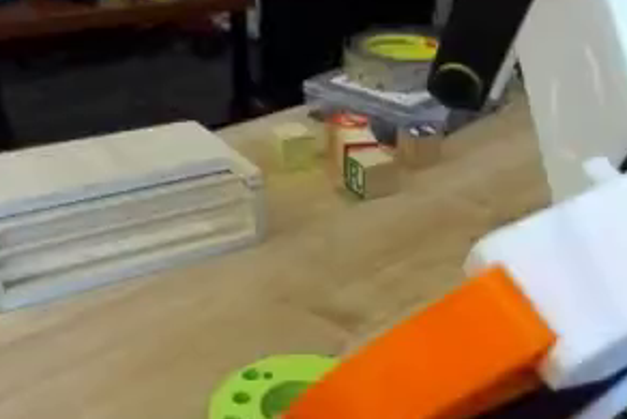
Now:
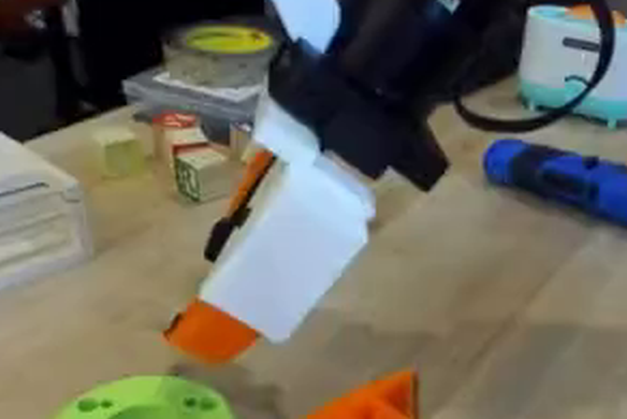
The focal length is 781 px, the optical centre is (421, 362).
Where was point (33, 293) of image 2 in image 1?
[210, 269]
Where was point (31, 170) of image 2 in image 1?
[220, 157]
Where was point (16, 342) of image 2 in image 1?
[192, 312]
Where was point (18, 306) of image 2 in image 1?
[196, 279]
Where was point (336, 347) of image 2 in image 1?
hidden
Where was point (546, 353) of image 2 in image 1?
out of view
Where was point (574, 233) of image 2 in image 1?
out of view
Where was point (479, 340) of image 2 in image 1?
hidden
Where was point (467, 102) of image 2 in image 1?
out of view
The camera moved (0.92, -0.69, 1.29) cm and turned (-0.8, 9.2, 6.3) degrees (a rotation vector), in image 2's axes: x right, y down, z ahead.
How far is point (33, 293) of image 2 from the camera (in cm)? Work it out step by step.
Same point in image 1: (210, 269)
Lens distortion: small
Without the rotation = (210, 269) rotated by (0.8, -9.2, -6.3) degrees = (57, 284)
Disparity in x = 57 - 33 = 24 px
Pixels from centre = 57 - 421 = -364 px
Depth = (focal length · move right - pixels from centre · move ahead) / disparity = (781 · 0.92 - (-364) · 1.29) / 24 = (718.52 - (-469.56)) / 24 = 1188.08 / 24 = 49.5 cm
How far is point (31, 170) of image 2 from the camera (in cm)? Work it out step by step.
Same point in image 1: (220, 157)
Lens distortion: small
Without the rotation = (220, 157) rotated by (0.8, -9.2, -6.3) degrees = (55, 165)
Disparity in x = 55 - 31 = 24 px
Pixels from centre = 55 - 421 = -366 px
Depth = (focal length · move right - pixels from centre · move ahead) / disparity = (781 · 0.92 - (-366) · 1.29) / 24 = (718.52 - (-472.14)) / 24 = 1190.66 / 24 = 49.6 cm
